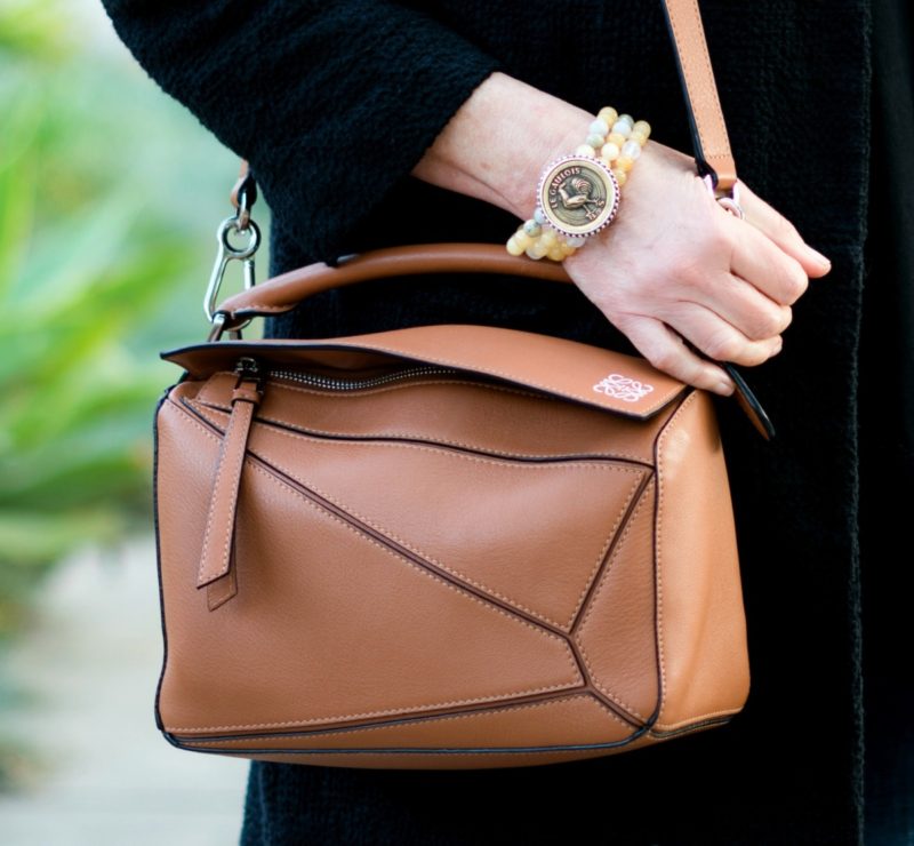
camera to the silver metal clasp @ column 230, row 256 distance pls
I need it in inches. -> 38.6
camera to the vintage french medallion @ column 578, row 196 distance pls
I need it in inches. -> 34.0
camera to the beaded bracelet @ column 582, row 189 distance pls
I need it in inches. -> 34.0
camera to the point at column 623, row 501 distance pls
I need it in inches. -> 32.5
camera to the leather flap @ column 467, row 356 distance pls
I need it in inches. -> 34.1
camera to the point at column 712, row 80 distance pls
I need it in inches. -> 34.1
